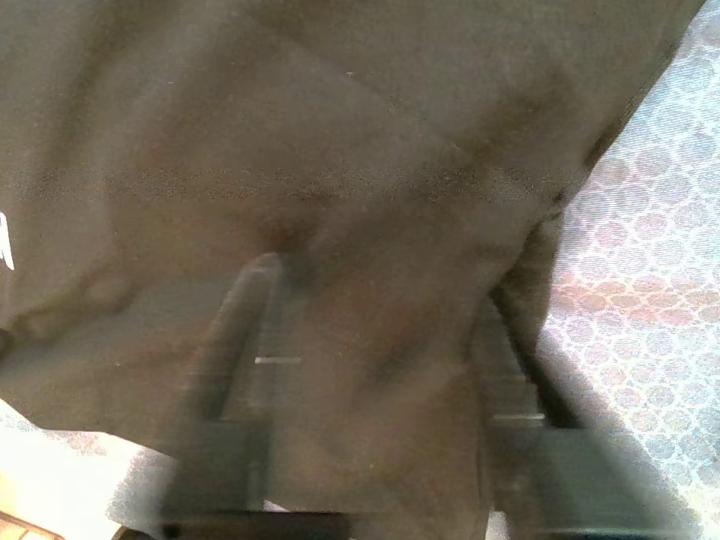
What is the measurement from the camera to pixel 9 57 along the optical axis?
0.12 meters

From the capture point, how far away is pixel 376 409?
134mm

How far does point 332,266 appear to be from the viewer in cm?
12.5

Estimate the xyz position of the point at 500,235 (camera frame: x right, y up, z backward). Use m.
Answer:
(0.032, 0.008, -0.112)

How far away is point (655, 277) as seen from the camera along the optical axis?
0.12 meters

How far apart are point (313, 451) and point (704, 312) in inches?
4.36

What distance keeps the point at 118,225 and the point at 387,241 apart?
7.9cm

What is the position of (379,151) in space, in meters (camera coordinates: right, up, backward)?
(0.004, 0.027, -0.112)

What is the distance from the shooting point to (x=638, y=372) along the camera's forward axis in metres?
0.13

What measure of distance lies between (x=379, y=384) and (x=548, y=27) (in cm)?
9.1

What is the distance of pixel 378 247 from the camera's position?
12.0 centimetres

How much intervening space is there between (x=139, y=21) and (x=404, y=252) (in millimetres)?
85

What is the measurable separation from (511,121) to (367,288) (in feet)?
0.17

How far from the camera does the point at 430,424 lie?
0.435 ft

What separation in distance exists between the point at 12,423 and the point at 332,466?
151 millimetres

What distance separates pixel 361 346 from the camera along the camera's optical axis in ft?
0.42

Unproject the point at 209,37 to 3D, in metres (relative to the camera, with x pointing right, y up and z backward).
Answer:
(-0.035, 0.053, -0.109)

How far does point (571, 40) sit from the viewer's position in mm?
96
